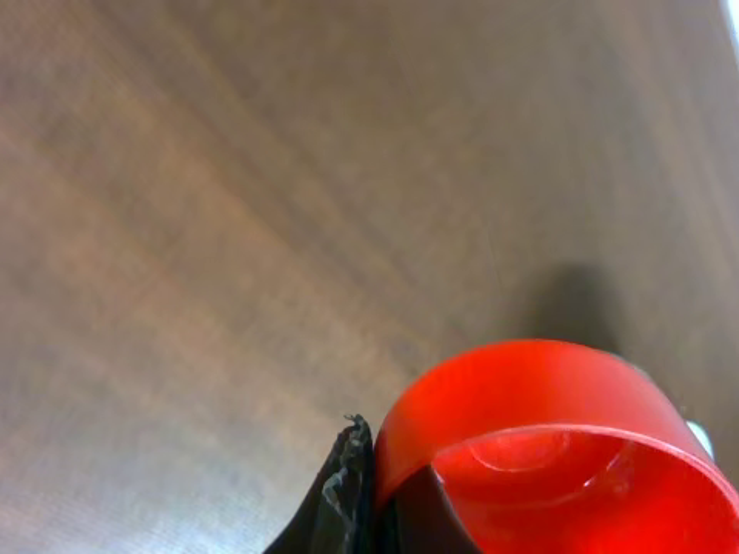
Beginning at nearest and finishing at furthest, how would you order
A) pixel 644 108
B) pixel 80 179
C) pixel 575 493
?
pixel 575 493, pixel 80 179, pixel 644 108

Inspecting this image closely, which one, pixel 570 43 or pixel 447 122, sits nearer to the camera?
pixel 447 122

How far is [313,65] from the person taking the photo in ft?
0.817

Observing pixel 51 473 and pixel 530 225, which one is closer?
pixel 51 473

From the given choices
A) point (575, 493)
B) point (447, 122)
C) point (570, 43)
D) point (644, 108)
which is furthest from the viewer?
point (644, 108)

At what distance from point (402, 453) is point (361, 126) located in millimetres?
219

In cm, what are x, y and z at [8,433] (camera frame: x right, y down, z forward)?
(-14.8, 6.4, 20.9)

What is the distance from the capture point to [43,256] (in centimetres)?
20.6

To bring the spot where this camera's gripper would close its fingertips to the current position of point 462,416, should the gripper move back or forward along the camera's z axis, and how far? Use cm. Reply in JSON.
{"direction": "back", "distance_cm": 2.0}

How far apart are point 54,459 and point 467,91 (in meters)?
0.282

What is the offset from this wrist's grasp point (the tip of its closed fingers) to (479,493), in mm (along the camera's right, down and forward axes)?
(20, 12, 9)

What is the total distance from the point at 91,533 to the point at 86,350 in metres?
0.086

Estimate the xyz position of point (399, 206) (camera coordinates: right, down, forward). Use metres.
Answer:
(0.017, -0.040, 0.284)

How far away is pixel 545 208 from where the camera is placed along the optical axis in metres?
0.341

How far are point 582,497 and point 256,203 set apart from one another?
192 mm

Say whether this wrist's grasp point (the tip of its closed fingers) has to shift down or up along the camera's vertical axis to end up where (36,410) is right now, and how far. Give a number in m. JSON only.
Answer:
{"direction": "down", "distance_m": 0.022}

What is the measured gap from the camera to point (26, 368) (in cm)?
20.9

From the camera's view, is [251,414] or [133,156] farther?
[251,414]

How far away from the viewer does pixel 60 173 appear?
20.5cm

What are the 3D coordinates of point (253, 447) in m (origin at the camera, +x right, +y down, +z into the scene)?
(-0.060, 0.088, 0.261)

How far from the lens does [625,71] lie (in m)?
0.362

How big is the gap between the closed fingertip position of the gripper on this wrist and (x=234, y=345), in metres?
0.168

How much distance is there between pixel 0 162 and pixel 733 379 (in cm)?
63.3

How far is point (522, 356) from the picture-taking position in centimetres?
8.4

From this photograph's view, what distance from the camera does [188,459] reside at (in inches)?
9.68

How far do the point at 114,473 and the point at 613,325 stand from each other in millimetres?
357

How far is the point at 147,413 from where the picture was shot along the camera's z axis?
0.766 ft
